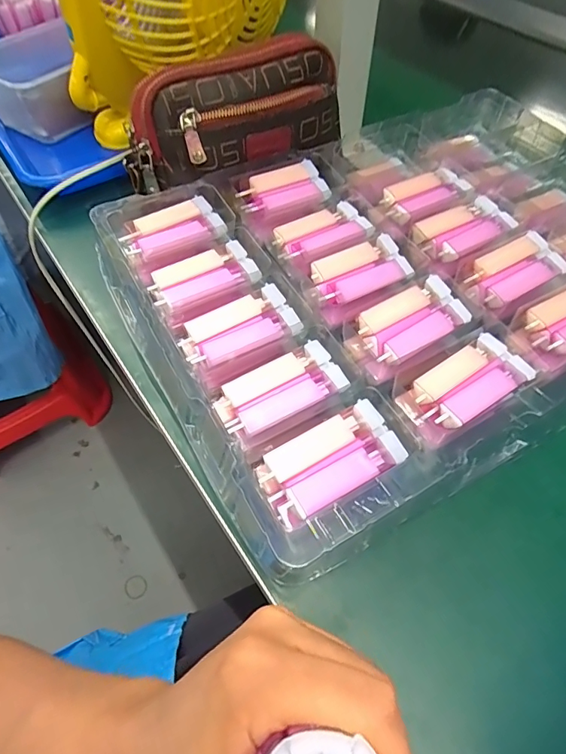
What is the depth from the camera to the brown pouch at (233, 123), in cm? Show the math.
Edge pixels: (129, 139), (336, 79)
Physical size parallel to the image plane ≈ 17.0 cm
Size in the image = √((336 − 129)² + (139 − 79)²) = 216 px
Focal length ≈ 460 px
Depth = focal length × physical size ÷ size in the image = 460 × 17.0 ÷ 216 = 36.2 cm
